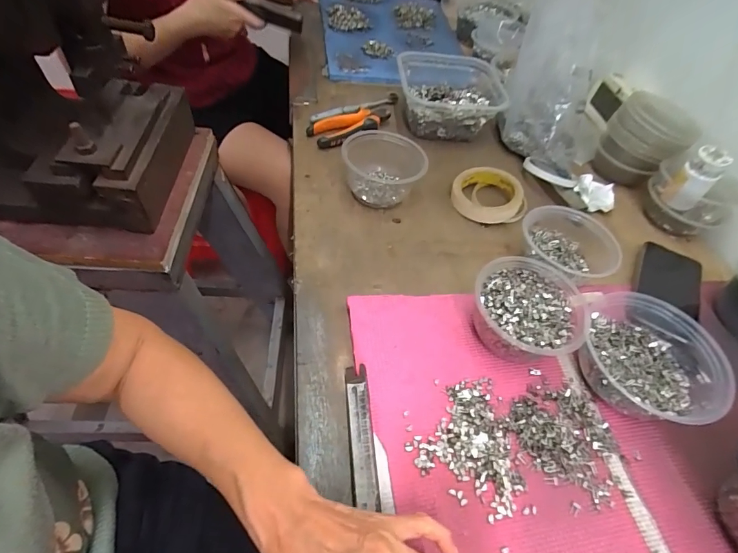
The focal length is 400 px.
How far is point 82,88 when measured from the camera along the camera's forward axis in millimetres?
458

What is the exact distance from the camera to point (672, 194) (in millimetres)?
581

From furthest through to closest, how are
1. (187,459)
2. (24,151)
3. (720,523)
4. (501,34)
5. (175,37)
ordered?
(501,34) > (175,37) > (24,151) > (720,523) > (187,459)

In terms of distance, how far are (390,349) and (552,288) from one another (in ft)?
0.609

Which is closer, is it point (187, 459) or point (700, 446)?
point (187, 459)

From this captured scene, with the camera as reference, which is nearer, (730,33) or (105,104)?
(105,104)

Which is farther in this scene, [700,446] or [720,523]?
[700,446]

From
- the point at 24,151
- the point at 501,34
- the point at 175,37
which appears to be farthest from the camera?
the point at 501,34

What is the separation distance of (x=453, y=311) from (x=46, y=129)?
51.9 cm

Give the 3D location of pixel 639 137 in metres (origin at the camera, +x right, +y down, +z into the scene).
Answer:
(0.413, -0.212, 0.612)

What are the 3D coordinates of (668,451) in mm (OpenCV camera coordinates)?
(284, 166, 381)

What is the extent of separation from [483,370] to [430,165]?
337mm

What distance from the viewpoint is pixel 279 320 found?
103.7cm

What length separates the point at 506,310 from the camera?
0.405m

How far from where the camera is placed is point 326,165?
2.010 ft

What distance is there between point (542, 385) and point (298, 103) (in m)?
0.575

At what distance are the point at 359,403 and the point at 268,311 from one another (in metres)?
0.881

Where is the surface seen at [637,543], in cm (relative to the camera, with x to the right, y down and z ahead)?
(22.3, 22.1, 33.3)

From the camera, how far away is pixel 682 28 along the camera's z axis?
0.739 metres

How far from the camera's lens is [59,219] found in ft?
1.644

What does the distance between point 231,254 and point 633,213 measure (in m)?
0.790

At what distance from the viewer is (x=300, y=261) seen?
0.488m

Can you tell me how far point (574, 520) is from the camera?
338mm
